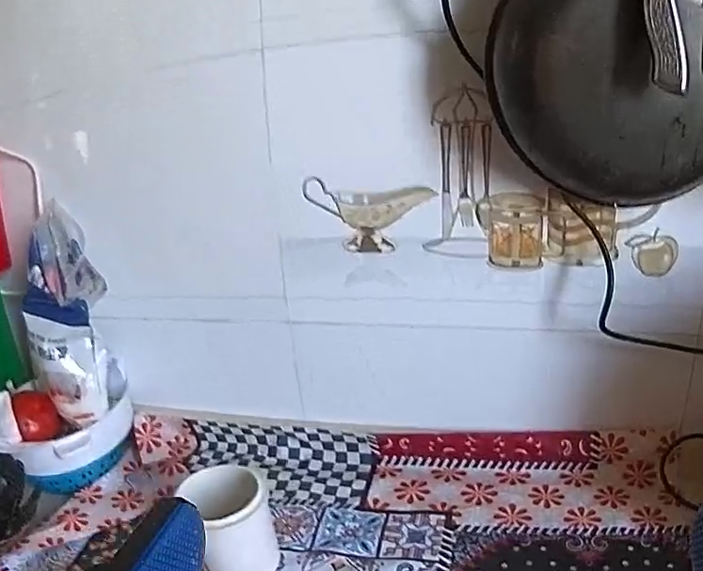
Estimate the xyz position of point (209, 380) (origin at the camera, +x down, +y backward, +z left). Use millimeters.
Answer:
(114, -704, 179)

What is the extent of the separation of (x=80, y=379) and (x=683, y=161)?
2.100 ft

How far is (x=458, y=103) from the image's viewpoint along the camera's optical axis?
0.514 meters

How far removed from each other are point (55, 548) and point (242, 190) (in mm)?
449

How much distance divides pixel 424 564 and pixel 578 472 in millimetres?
219

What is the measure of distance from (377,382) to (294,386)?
4.04 inches

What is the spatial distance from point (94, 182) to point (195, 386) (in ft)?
0.930

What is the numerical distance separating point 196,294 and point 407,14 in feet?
1.258

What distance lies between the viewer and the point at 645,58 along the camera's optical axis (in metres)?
0.378

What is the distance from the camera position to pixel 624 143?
16.34 inches

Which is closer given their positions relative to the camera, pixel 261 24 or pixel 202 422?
pixel 261 24

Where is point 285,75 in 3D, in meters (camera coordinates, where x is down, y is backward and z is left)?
(-0.207, -0.548, 0.070)

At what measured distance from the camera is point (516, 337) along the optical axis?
0.578m

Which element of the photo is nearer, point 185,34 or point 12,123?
point 185,34

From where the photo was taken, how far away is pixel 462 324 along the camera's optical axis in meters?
0.589

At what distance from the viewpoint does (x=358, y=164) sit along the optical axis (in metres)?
0.561

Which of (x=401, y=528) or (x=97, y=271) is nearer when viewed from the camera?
(x=401, y=528)

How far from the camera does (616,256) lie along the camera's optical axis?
1.707ft

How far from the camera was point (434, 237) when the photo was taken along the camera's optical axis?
0.566m

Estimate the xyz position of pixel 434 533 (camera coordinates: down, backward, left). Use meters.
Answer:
(0.247, -0.539, -0.078)

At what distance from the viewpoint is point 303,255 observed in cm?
61.1
